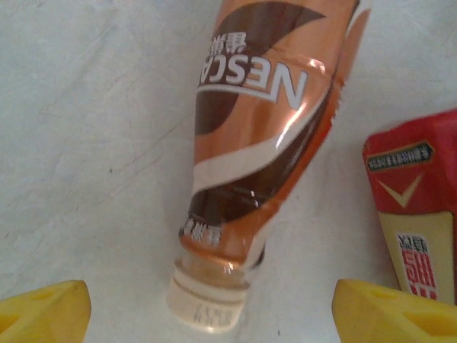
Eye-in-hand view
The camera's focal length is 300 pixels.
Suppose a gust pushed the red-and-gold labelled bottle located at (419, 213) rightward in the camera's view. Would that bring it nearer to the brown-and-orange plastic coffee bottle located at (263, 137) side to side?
no

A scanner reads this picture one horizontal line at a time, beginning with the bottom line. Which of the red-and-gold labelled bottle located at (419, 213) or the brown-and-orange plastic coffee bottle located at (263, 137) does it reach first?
the red-and-gold labelled bottle

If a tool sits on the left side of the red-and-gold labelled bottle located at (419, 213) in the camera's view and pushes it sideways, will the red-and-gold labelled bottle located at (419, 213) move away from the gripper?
yes

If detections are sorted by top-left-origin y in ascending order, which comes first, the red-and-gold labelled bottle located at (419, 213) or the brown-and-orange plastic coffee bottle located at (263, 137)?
the brown-and-orange plastic coffee bottle

